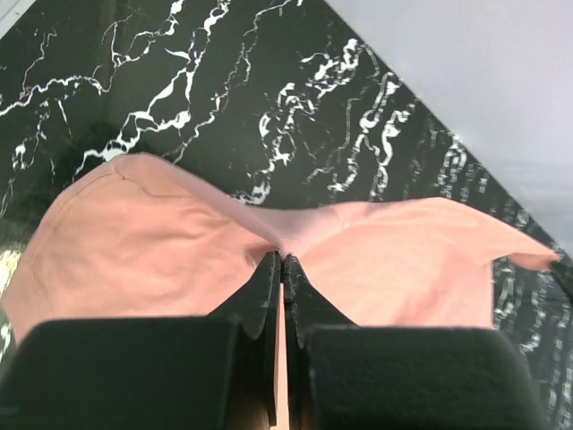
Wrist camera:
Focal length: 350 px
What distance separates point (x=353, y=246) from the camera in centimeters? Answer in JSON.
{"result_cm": 42.3}

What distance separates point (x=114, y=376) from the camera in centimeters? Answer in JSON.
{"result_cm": 3.1}

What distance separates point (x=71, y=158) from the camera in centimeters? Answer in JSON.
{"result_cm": 28.6}

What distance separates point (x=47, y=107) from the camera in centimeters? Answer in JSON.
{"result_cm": 28.0}

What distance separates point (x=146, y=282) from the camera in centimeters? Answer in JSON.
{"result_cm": 30.3}

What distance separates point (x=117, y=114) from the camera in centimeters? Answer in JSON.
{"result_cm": 30.6}

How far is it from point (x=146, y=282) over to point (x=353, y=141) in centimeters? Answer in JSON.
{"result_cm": 29.1}

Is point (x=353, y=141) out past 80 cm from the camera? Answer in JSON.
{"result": false}

